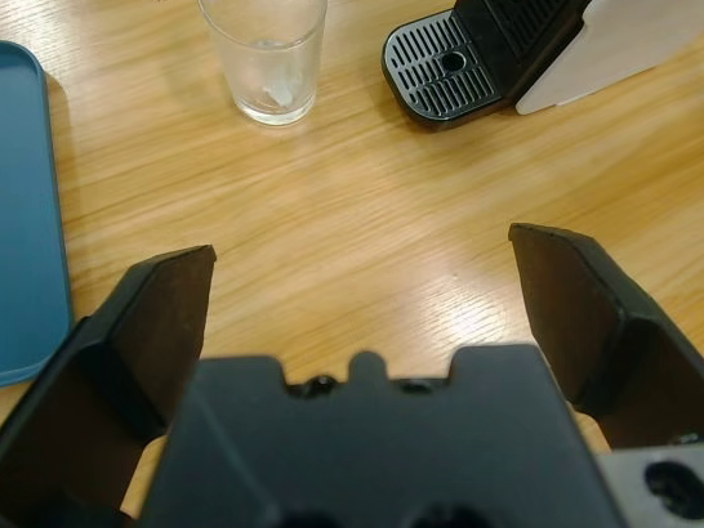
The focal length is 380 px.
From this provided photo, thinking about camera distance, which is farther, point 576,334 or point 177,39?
point 177,39

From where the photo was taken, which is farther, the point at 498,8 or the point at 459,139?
the point at 459,139

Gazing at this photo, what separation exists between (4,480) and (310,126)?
0.926ft

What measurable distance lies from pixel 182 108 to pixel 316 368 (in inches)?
8.46

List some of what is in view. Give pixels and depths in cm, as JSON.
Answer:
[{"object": "drip tray", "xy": [445, 63], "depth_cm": 29.8}]

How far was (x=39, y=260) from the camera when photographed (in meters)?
0.255

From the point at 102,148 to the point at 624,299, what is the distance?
31.8cm

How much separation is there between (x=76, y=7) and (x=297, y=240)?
246mm

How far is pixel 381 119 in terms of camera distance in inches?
12.15

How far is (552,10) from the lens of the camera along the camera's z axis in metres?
0.229

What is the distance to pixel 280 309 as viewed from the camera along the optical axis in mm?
270

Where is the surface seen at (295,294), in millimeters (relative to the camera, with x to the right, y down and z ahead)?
(-40, 22, 274)

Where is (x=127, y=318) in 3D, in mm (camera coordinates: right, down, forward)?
(-45, 11, 77)

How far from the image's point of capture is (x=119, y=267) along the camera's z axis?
26.2cm

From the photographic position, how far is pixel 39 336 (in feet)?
0.809

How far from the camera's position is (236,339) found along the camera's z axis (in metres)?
0.263

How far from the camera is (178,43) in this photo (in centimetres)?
29.8

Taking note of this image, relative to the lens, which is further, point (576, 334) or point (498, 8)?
point (498, 8)
